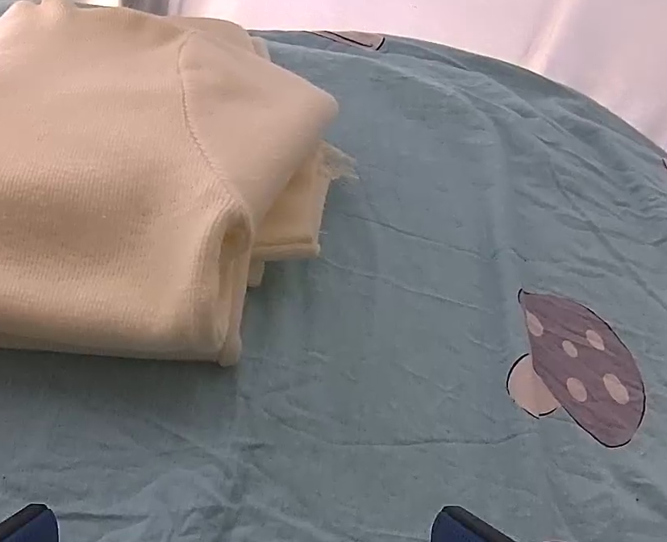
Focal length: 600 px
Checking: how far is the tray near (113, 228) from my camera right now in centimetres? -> I can't see the tray here.
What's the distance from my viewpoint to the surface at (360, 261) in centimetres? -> The surface at (360, 261) sits about 31.6 cm away.
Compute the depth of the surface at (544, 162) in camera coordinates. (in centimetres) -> It's roughly 41.1 cm from the lens.
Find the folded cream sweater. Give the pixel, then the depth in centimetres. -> (81, 205), 23.8 cm
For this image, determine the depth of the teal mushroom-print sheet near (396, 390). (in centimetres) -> Around 27.3 cm.
